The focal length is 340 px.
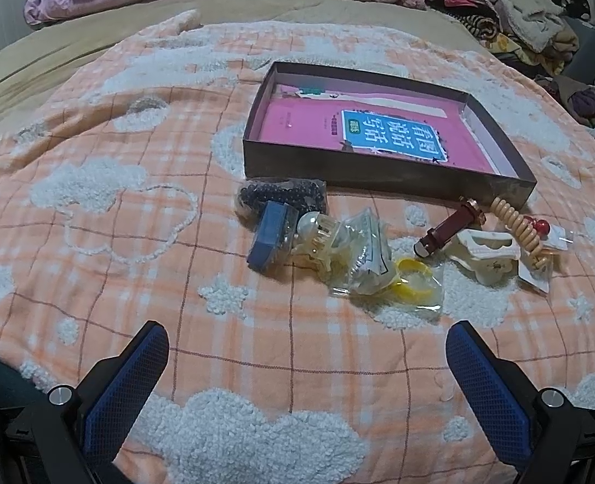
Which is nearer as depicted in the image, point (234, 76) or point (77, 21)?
point (234, 76)

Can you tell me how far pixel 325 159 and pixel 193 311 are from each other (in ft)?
0.548

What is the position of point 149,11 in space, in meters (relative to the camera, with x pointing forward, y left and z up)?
(0.927, 0.545, 0.830)

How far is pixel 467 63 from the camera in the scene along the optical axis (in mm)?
654

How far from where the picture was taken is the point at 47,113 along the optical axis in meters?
0.347

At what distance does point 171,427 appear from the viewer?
0.584 feet

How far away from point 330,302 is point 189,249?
113 millimetres

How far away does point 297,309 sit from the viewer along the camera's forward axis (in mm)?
230

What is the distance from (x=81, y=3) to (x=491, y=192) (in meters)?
1.648

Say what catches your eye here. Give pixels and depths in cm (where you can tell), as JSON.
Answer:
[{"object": "blue case", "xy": [269, 240], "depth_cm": 23.1}, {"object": "coiled beige hair tie", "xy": [520, 226]}, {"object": "blanket", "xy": [97, 235], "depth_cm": 25.3}, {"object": "shallow dark box", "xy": [420, 187], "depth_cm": 30.2}, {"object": "bag", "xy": [410, 280], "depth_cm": 24.4}, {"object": "red watch strap", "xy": [448, 225], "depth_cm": 25.8}]

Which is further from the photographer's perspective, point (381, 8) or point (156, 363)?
point (381, 8)

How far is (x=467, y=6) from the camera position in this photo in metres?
1.233

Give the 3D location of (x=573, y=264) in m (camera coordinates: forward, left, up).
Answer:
(0.268, -0.292, -0.027)

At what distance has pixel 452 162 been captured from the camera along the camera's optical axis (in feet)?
1.164

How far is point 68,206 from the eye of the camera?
26.8cm

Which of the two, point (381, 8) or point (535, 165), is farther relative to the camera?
point (381, 8)

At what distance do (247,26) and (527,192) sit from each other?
0.717 m

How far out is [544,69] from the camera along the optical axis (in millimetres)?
1302
